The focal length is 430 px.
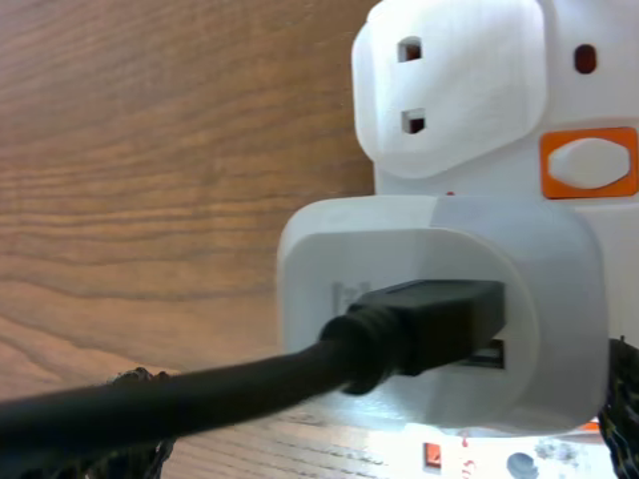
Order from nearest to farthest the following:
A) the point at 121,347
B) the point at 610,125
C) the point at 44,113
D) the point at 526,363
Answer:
the point at 526,363
the point at 610,125
the point at 121,347
the point at 44,113

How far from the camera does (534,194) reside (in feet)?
0.316

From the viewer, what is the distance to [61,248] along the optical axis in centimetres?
23.6

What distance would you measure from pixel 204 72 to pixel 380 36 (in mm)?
95

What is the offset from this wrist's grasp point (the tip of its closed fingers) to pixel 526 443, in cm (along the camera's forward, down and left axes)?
(0.5, 1.5, -4.1)

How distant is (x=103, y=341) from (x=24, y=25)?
6.78 inches

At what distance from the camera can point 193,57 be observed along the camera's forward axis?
0.183 meters

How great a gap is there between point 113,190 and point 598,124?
0.200 meters

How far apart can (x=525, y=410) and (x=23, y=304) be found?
273mm

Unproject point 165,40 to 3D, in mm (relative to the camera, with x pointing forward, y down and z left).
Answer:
(191, -86, 66)

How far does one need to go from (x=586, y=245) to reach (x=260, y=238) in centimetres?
12.1

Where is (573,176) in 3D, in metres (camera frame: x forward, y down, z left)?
(0.093, -0.014, -0.057)

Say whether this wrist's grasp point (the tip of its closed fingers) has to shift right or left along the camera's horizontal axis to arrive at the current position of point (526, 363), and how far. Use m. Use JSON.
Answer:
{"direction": "right", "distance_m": 0.026}

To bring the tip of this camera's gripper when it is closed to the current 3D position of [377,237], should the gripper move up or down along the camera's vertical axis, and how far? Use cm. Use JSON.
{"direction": "up", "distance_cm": 3.5}

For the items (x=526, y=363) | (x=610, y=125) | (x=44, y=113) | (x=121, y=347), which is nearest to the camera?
(x=526, y=363)

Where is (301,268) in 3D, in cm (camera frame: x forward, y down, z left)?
(9.4, 0.6, 0.4)

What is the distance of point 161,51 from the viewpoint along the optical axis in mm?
192

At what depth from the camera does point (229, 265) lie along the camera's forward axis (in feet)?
0.586

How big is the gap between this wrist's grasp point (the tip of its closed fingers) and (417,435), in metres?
0.033

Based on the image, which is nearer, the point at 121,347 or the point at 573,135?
the point at 573,135

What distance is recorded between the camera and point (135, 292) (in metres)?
0.208

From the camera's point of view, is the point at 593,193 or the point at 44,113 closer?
the point at 593,193

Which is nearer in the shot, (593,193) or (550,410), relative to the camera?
(550,410)

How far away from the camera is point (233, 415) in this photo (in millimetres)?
36

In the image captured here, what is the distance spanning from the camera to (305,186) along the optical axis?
158mm

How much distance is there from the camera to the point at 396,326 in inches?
1.82
